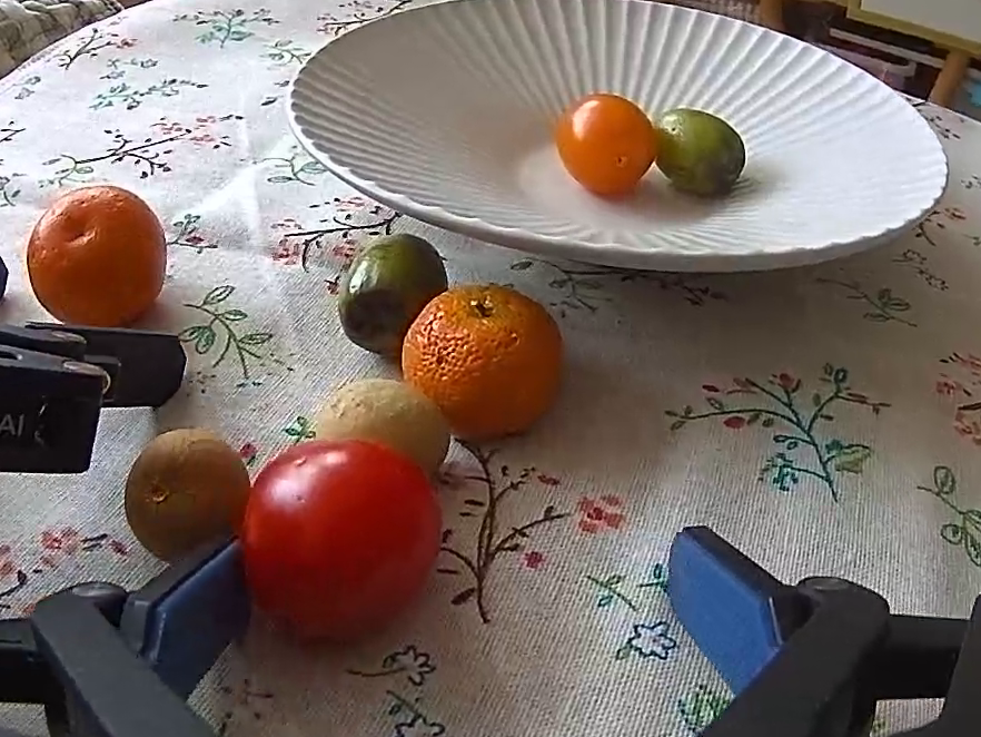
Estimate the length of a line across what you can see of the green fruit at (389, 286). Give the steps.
Actual size ≈ 3.1 cm
Endpoints: (352, 341), (422, 240)
Size in pixels = sqrt((422 - 352)^2 + (341 - 240)^2) = 123 px
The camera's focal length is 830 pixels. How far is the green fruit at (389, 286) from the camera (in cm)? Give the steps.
Distance from the camera = focal length * actual size / size in pixels = 830 * 3.1 / 123 = 20.9 cm
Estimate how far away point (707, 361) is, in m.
0.20
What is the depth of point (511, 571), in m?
0.16
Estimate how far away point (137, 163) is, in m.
0.29
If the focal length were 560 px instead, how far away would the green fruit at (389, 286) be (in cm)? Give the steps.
Distance from the camera = focal length * actual size / size in pixels = 560 * 3.1 / 123 = 14.1 cm
